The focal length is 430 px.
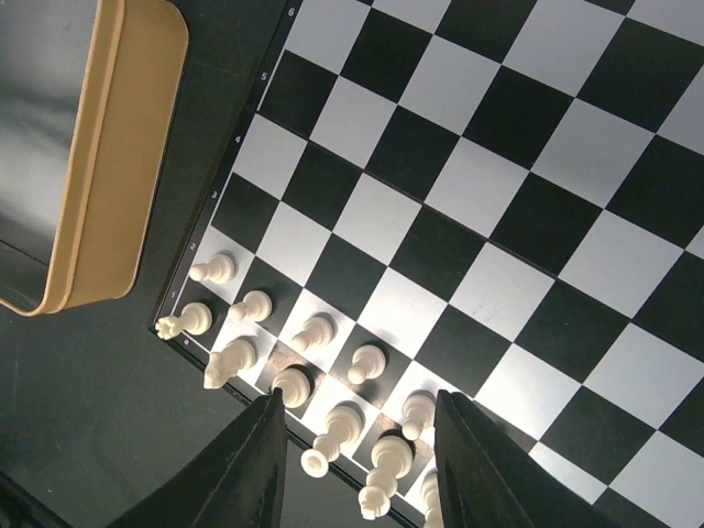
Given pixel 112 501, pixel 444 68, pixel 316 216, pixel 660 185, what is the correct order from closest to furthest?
pixel 660 185
pixel 444 68
pixel 316 216
pixel 112 501

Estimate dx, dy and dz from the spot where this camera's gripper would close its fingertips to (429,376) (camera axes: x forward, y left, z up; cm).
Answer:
(10.2, -3.5, -1.8)

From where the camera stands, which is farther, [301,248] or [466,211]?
[301,248]

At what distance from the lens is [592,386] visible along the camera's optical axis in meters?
0.17

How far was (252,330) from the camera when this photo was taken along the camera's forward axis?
0.745ft

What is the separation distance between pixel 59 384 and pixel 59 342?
32 mm

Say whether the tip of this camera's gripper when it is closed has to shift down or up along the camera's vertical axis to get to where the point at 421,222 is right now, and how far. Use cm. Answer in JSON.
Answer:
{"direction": "up", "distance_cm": 5.2}

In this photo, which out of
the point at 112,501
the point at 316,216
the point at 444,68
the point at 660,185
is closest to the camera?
the point at 660,185

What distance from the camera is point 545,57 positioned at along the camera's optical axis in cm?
16.7

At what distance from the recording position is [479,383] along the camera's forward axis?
0.19 metres

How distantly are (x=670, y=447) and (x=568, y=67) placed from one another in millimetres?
154

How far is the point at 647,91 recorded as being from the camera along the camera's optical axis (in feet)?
0.52

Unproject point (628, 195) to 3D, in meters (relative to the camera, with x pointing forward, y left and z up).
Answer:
(0.163, -0.107, 0.027)

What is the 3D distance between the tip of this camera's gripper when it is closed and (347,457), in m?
0.14

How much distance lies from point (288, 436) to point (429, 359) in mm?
90

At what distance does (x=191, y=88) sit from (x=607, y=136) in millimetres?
209

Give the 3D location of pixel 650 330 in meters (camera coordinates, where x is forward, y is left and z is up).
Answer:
(0.165, -0.118, -0.025)

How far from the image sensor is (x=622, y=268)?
166 mm

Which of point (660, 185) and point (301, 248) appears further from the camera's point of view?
point (301, 248)

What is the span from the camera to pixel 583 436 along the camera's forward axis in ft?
0.58

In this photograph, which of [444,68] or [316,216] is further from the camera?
[316,216]

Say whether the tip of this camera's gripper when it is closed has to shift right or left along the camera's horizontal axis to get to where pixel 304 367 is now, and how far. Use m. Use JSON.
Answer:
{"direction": "left", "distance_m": 0.025}

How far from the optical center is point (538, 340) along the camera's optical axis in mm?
179

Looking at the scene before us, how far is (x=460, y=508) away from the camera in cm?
7.9

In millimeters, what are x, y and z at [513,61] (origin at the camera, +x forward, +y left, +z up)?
(171, -66, 82)

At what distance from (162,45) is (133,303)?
153 mm
